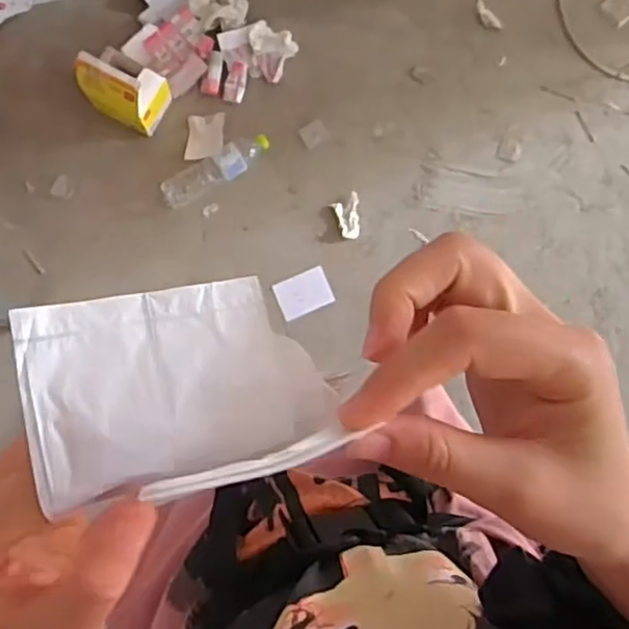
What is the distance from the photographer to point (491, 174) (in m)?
1.676

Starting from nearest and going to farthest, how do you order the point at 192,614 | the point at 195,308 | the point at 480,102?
the point at 195,308 → the point at 192,614 → the point at 480,102

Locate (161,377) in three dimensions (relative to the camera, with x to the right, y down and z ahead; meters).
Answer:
(-0.048, 0.020, 0.218)

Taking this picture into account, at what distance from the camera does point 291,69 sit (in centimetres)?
150.7

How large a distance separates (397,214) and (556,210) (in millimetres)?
378

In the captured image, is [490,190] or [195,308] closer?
[195,308]

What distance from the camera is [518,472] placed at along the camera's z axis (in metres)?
0.216

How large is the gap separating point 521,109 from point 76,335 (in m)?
1.522

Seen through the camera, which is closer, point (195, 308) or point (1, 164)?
point (195, 308)

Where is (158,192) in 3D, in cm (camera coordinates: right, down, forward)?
(-33.0, -25.9, 145.3)

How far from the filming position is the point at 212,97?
1.467m

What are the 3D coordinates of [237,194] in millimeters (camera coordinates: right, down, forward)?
(-164, -257, 1468)

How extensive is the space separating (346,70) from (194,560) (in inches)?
49.44

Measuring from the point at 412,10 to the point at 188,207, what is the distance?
2.232 feet

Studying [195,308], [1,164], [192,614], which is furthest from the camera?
[1,164]

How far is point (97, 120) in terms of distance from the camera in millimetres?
1449

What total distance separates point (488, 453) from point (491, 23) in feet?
5.167

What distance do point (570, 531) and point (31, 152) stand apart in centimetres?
143.7

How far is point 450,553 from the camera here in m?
0.407

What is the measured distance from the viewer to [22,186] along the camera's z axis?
1.423 metres

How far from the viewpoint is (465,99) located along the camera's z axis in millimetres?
1572

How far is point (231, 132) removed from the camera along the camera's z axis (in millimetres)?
1464

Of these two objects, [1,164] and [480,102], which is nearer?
[1,164]
